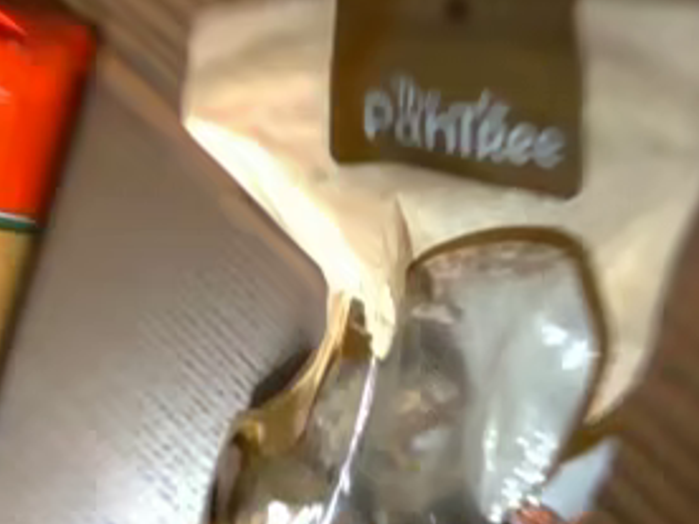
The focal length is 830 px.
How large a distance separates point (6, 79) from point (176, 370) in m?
0.107

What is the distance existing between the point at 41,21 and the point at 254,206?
0.089 metres

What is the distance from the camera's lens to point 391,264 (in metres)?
0.231

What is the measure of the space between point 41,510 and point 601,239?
0.207m

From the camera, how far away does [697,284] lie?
0.869ft

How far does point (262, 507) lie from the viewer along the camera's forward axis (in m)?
0.230

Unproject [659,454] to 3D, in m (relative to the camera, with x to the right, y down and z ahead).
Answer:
(0.098, 0.061, 0.268)

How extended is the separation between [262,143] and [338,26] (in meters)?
0.044

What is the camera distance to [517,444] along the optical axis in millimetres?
258

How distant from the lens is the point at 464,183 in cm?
23.5

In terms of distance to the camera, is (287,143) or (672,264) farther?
(672,264)

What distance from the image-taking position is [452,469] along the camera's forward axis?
0.825ft

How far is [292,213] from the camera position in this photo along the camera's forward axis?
24.4 centimetres

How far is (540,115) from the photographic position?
0.253 m

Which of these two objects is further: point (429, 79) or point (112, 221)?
point (112, 221)

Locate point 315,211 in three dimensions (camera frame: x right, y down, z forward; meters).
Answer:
(-0.010, -0.014, 0.237)

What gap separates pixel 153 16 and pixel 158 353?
111 millimetres

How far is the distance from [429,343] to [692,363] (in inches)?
3.37

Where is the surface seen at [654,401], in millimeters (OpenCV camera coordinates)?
(95, 44, 267)

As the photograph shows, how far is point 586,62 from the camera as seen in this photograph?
0.262 metres
